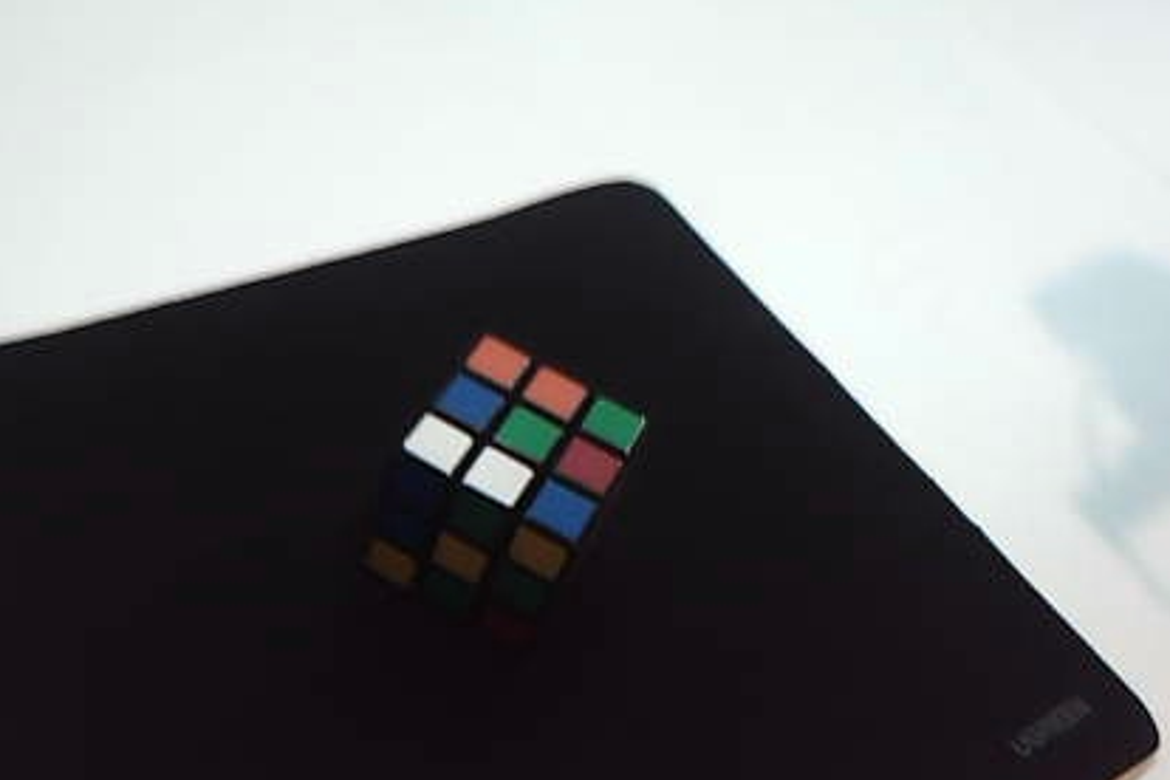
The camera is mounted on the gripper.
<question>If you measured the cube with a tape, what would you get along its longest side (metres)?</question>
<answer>0.081</answer>
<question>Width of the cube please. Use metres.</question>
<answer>0.056</answer>
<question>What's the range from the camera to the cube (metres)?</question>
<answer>0.353</answer>
